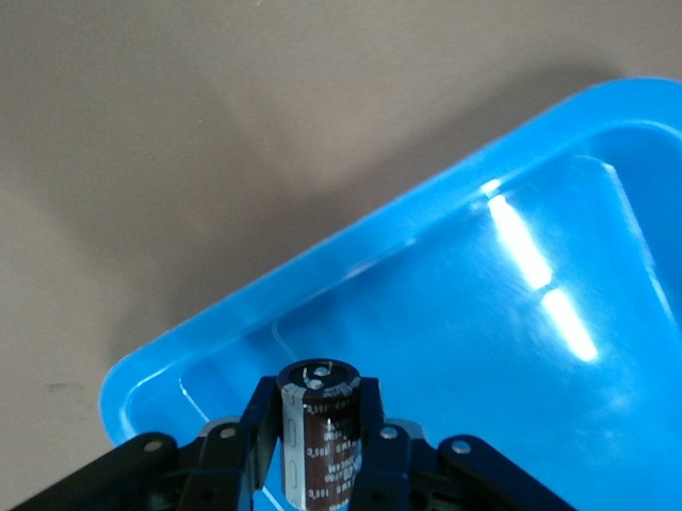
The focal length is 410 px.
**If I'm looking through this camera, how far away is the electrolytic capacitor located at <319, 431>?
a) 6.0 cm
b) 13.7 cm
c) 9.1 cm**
b)

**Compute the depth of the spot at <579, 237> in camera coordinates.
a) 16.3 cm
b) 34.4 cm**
a)

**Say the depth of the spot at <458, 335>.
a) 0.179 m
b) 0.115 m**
a)

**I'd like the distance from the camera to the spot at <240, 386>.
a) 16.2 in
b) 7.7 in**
b)

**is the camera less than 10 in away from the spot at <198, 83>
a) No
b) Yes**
b)

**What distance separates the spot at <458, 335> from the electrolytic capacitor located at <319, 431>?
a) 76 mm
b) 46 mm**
a)

